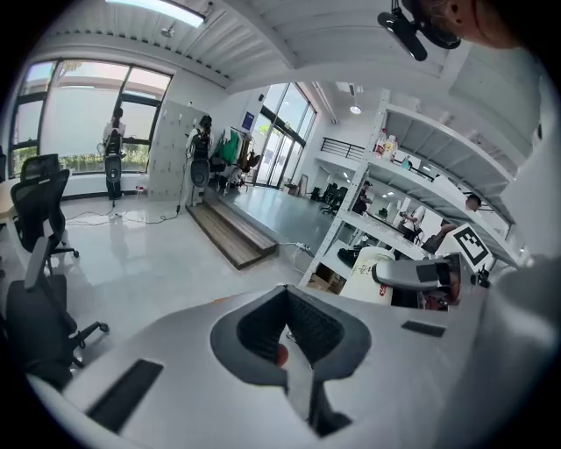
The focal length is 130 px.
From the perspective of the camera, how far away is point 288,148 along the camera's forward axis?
575.3 centimetres

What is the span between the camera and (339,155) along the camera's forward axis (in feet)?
22.27

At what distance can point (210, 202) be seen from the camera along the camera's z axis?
2.43 meters

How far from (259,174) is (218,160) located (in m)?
2.43

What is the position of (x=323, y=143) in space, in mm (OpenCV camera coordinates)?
(2576, -4876, 7250)

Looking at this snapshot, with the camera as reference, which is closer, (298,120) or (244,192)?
(244,192)

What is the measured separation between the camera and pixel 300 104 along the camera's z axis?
15.908 feet

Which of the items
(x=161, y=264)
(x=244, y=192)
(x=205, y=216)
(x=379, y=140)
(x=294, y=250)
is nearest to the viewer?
(x=379, y=140)

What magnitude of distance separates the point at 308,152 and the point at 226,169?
197.24 inches

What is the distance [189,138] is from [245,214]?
1588mm

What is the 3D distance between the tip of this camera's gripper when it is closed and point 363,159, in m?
0.95

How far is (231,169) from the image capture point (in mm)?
3483

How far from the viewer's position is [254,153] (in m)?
3.73

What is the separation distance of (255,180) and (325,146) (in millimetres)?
5218

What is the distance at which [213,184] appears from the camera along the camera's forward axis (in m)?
3.12

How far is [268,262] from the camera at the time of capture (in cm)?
173.9

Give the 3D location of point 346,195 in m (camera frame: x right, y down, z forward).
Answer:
(0.439, -0.179, 0.838)

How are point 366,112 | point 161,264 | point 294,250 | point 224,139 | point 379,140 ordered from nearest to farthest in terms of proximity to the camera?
point 379,140
point 161,264
point 294,250
point 224,139
point 366,112

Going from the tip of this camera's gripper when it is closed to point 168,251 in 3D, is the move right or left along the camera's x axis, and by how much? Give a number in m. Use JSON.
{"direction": "left", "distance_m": 1.305}

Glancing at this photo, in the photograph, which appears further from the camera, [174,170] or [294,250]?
[174,170]

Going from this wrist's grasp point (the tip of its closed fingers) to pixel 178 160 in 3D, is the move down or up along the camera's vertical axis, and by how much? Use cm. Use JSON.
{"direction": "up", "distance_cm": 127.0}

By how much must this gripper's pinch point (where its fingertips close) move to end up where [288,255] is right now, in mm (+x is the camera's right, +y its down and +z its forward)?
(88, 424, 1735)

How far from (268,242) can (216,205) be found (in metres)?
1.34

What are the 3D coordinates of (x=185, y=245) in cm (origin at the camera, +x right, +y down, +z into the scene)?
(-120.1, 29.6, 141.5)

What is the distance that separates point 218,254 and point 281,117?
18.250 ft

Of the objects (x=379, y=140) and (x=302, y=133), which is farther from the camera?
(x=302, y=133)

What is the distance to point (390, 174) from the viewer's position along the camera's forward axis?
74.0 cm
